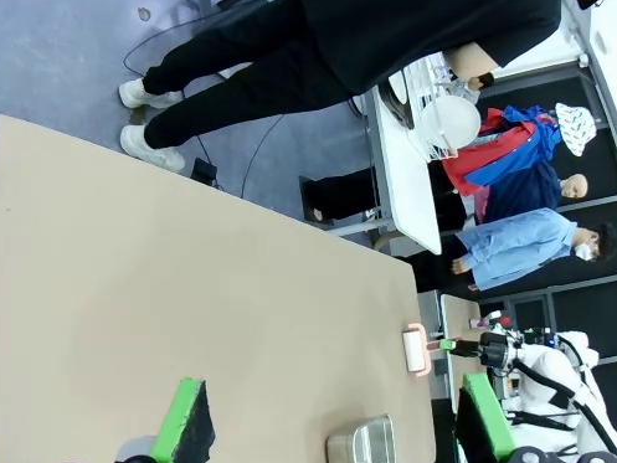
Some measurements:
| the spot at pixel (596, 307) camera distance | 4.07 meters |
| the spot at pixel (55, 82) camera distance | 1.28 meters |
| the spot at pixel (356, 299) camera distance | 0.89 meters |
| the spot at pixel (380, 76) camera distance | 1.13 meters |
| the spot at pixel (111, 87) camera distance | 1.50 meters |
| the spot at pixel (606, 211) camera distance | 4.17 meters |
